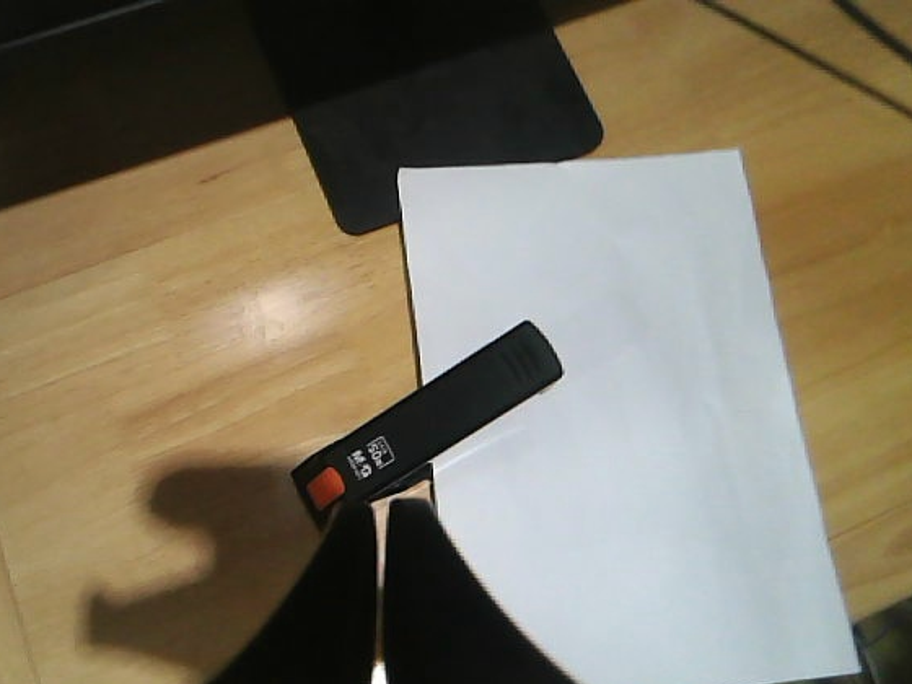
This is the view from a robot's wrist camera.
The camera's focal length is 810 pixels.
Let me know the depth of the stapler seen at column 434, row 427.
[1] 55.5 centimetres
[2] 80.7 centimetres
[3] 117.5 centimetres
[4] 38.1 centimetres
[4]
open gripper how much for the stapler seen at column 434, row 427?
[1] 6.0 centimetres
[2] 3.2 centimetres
[2]
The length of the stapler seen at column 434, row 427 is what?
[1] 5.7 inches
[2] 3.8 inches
[1]
